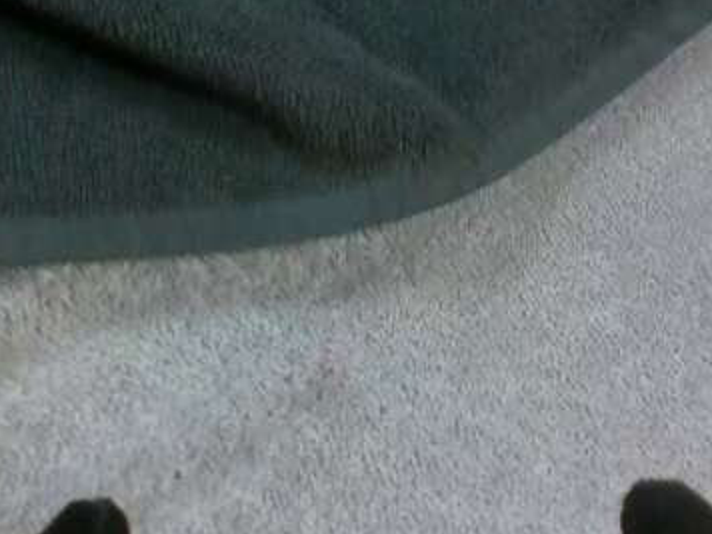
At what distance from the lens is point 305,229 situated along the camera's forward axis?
30.8 cm

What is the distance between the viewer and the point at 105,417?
27.8cm

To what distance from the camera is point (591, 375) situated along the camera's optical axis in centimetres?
34.1

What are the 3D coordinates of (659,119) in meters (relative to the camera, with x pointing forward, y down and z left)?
(0.366, -0.044, -0.090)

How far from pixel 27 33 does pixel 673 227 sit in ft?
0.631

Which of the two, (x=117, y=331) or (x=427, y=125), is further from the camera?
(x=427, y=125)

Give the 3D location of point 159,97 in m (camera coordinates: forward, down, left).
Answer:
(0.294, -0.041, 0.048)

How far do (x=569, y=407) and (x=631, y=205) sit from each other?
0.064m

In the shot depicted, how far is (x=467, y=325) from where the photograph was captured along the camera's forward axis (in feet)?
1.069

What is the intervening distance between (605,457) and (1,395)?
165 millimetres

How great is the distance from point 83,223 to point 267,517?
0.083m

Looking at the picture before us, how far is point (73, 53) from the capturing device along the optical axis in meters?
0.287

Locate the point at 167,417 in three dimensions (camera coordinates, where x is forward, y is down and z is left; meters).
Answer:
(0.285, 0.035, 0.044)

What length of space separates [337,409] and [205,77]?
0.291 feet

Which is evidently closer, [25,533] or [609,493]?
[25,533]

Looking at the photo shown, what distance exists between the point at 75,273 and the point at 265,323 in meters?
0.048

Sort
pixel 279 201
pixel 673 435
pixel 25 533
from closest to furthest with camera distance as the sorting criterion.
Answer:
1. pixel 25 533
2. pixel 279 201
3. pixel 673 435

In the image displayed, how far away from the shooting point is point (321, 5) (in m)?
0.317

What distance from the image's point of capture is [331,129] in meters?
0.311

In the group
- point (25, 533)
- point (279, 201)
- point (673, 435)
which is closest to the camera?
point (25, 533)

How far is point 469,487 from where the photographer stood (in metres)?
0.319

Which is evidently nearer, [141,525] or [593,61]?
[141,525]

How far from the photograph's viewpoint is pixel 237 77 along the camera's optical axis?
30.2cm
